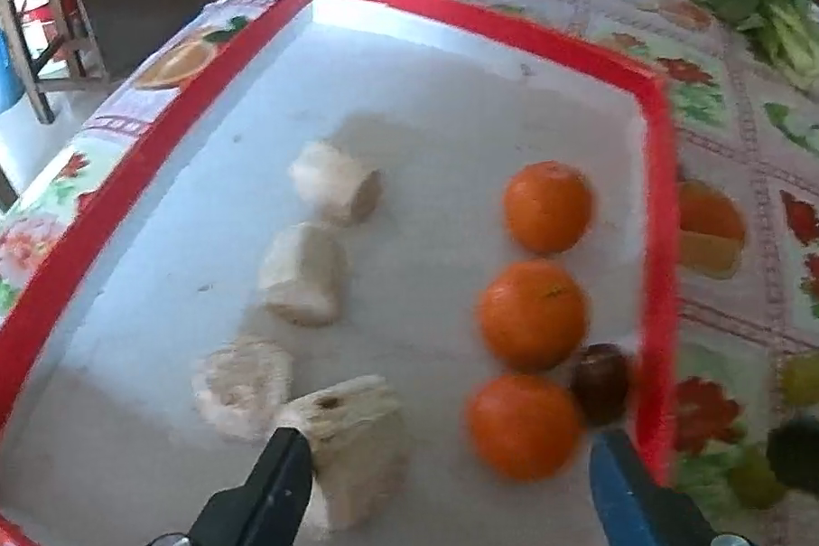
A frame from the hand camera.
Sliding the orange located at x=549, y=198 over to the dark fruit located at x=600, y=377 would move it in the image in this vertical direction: down.
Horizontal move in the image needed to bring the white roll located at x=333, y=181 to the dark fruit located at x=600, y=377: right.
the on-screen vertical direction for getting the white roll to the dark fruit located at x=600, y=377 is down
